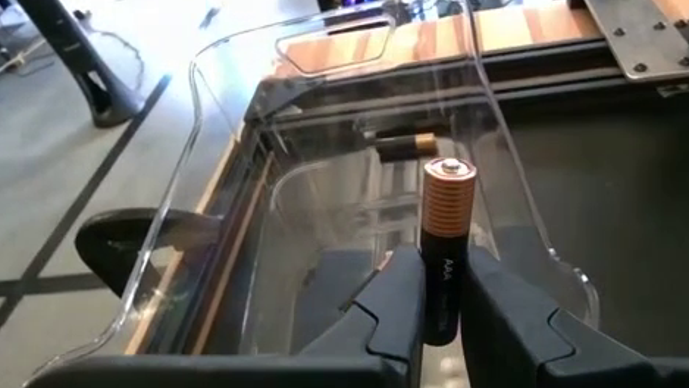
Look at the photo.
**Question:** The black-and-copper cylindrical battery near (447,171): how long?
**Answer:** Approximately 4.1 centimeters

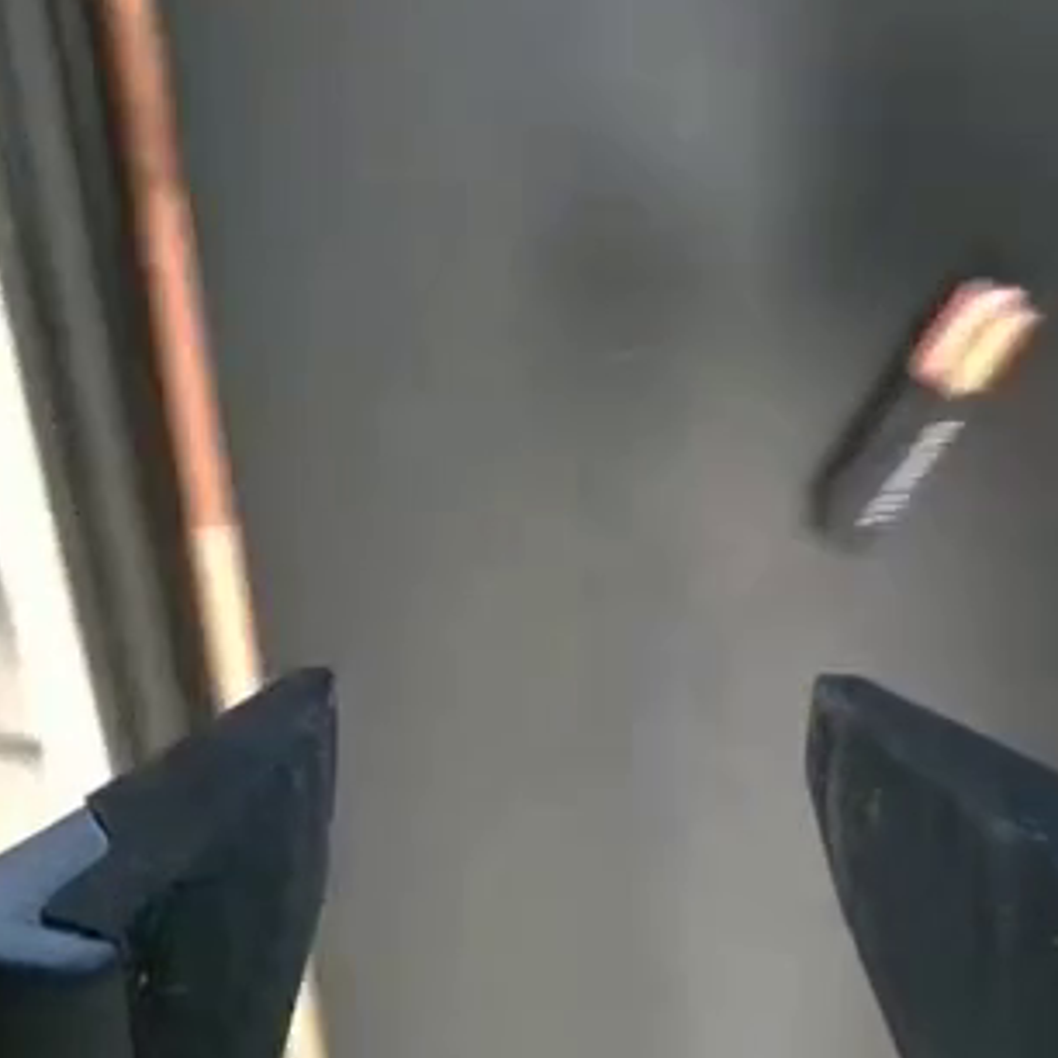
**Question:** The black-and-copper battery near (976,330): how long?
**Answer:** Approximately 4.6 centimeters

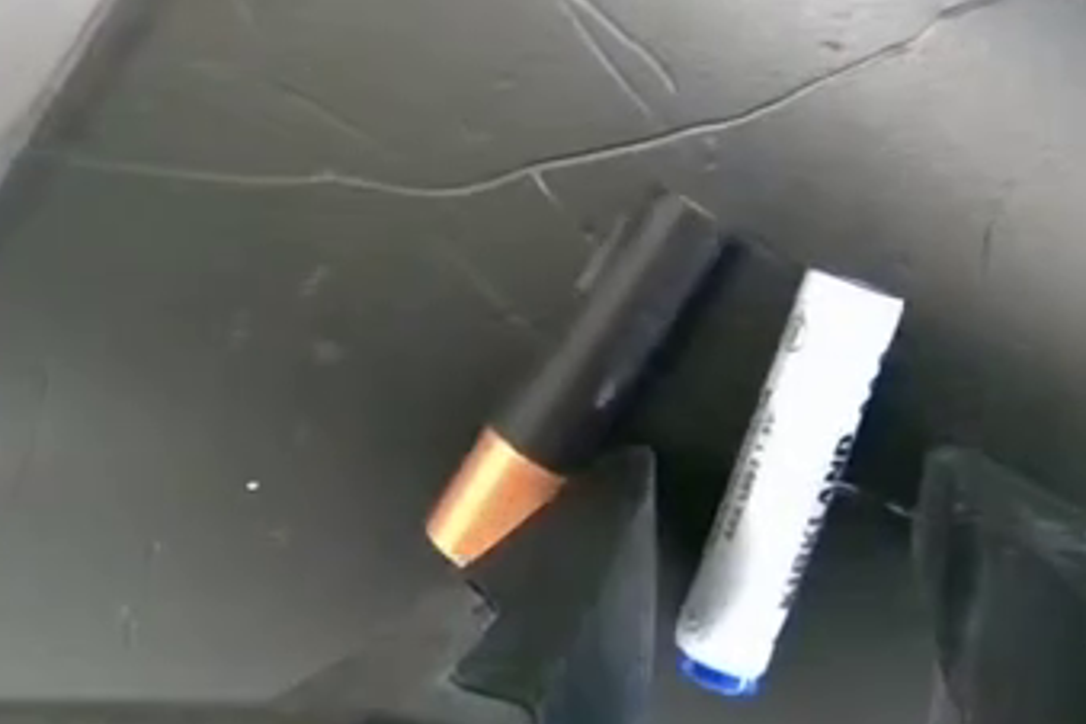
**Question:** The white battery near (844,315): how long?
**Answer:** Approximately 4.3 centimeters

